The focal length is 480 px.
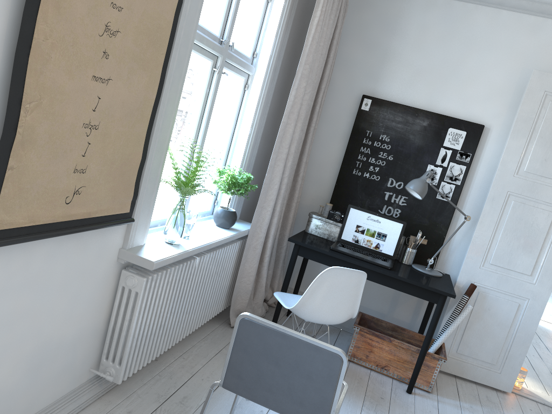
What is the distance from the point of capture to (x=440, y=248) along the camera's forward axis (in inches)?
140

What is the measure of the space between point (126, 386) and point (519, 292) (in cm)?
283

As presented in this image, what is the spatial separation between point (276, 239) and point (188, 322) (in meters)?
1.07

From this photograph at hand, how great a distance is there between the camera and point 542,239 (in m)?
3.50

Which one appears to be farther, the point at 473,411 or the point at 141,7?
the point at 473,411

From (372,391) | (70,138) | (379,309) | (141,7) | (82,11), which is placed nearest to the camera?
(82,11)

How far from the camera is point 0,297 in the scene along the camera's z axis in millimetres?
1564

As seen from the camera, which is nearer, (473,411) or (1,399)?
(1,399)

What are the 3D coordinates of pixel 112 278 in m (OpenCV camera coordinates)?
(-0.74, 0.29, 2.18)

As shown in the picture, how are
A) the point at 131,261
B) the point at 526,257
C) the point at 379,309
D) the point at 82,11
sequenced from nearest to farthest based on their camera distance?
the point at 82,11 < the point at 131,261 < the point at 526,257 < the point at 379,309

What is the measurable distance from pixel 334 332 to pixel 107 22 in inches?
120

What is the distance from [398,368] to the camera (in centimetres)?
338

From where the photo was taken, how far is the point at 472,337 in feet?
12.0

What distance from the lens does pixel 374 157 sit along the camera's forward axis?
12.6 feet

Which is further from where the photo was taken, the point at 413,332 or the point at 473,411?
the point at 413,332

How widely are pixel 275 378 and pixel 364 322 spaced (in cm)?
209

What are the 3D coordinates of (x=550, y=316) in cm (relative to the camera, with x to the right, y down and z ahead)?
(390, 143, 679)

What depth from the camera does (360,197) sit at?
12.8 ft

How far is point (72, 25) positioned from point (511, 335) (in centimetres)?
357

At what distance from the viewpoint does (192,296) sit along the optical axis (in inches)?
110

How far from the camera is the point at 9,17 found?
4.19 feet

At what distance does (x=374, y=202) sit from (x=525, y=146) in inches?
45.3

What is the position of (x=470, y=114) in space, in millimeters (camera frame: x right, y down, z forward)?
(1486, -774, 3654)
